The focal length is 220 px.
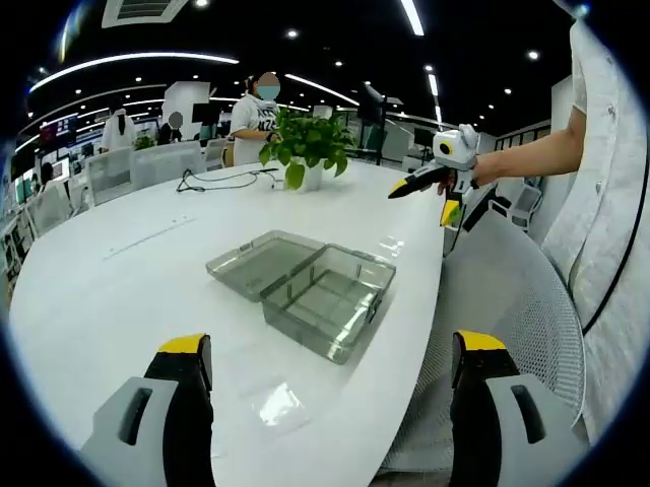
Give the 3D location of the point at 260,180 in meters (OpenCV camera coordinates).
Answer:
(-0.302, -0.272, 0.876)

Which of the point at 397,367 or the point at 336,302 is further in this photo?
the point at 336,302

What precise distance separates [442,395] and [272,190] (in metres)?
0.760

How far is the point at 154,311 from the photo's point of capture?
209 millimetres

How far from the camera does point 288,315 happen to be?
0.672ft

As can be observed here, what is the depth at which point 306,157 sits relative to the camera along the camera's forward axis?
2.225ft

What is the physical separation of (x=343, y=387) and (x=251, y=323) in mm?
133

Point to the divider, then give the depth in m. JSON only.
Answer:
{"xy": [276, 403], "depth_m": 0.153}

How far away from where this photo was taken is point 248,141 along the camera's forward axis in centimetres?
135.7

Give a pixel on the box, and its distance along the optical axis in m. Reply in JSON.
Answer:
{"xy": [326, 299], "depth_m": 0.292}

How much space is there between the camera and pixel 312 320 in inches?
10.05

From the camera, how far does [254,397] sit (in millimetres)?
154

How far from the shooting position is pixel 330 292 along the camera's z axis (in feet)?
1.002

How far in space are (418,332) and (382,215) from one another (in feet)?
1.414

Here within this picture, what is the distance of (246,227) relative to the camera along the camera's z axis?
1.512ft

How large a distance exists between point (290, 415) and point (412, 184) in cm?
41.3

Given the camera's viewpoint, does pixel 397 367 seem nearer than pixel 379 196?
Yes

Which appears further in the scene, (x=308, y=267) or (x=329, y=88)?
(x=329, y=88)

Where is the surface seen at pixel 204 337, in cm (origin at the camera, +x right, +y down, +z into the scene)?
(-6.5, 5.0, 9.0)
